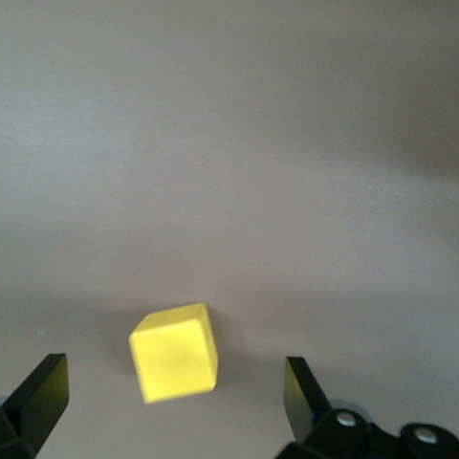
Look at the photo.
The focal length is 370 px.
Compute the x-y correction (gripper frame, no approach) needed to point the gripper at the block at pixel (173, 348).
Left: 0.9cm, down: 2.9cm
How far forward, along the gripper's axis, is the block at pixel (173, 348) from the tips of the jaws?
Around 8.3cm
